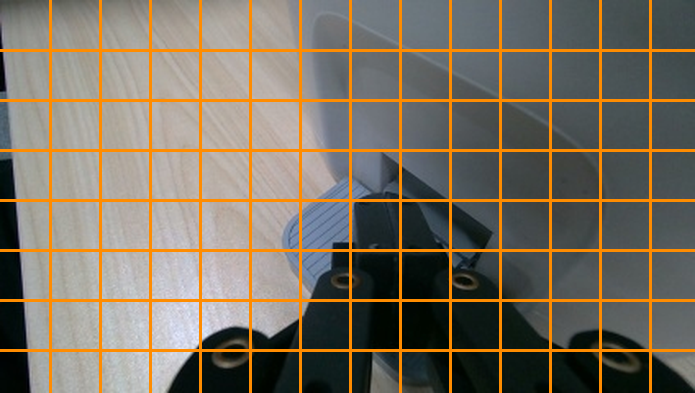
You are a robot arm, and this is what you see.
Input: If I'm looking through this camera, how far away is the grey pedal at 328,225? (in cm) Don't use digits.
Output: Twelve centimetres.
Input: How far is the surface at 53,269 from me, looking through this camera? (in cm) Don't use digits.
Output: Twelve centimetres.
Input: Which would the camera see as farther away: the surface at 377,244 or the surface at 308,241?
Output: The surface at 308,241.
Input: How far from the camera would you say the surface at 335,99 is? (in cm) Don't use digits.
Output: Ten centimetres.
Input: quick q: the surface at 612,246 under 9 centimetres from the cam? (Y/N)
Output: Y.
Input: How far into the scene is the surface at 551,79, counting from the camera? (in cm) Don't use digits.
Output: Five centimetres.
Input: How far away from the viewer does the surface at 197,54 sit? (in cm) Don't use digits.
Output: Twenty centimetres.
